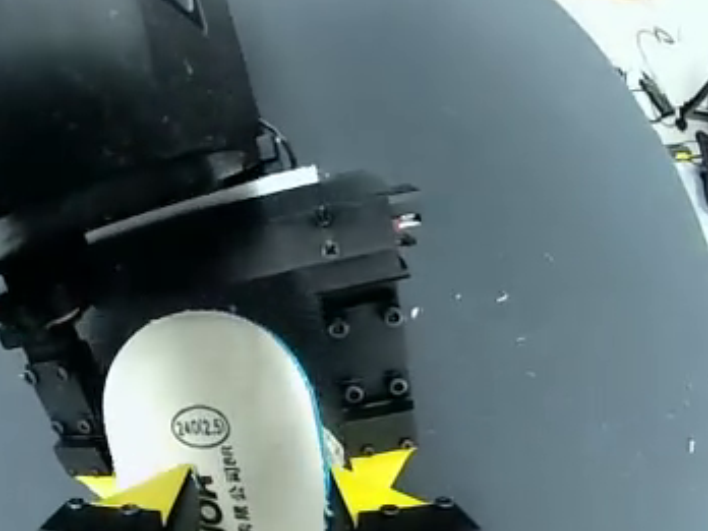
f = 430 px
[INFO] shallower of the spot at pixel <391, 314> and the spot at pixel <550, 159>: The spot at pixel <391, 314>.
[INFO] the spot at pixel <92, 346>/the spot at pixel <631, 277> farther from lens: The spot at pixel <631, 277>.
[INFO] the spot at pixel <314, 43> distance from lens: 21.5 cm.
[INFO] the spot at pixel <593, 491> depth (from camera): 14.7 cm.
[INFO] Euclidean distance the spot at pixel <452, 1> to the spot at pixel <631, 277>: 19.0 cm.
